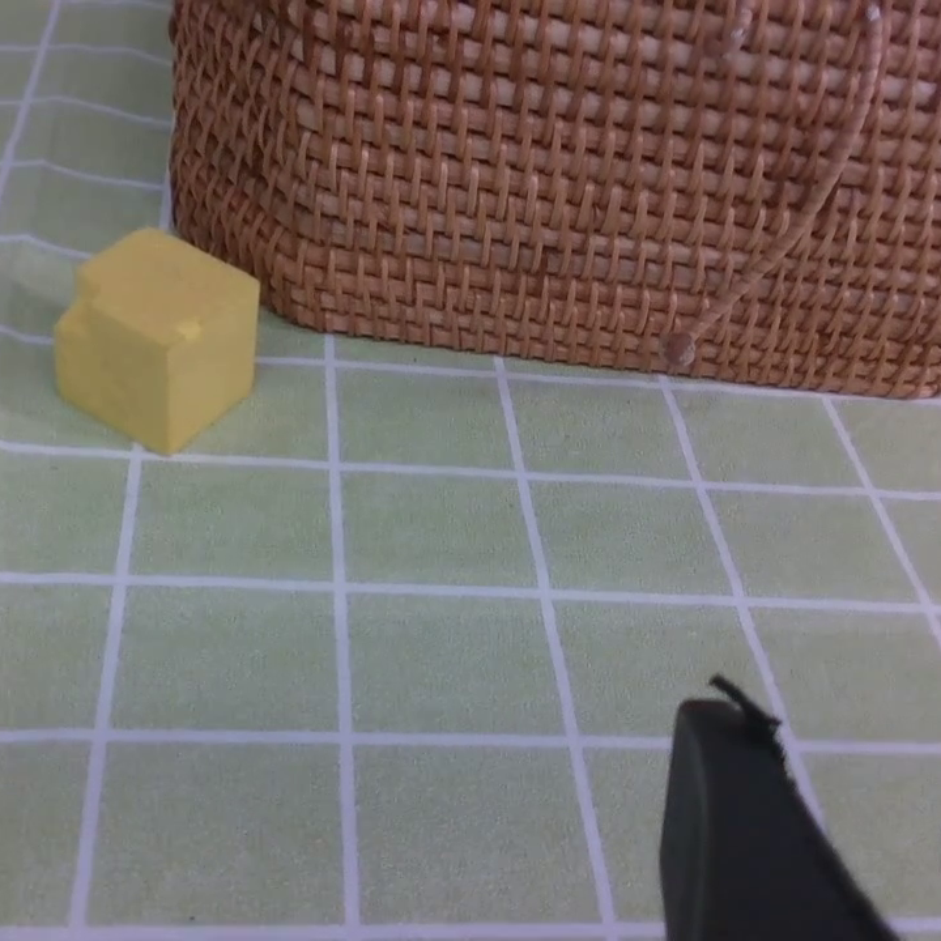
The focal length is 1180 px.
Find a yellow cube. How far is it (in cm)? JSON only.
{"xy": [158, 322], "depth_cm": 26.6}
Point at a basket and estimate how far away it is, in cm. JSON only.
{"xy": [739, 191], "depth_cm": 29.4}
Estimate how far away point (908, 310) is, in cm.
32.3
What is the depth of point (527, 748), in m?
0.243
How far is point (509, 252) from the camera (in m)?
0.307
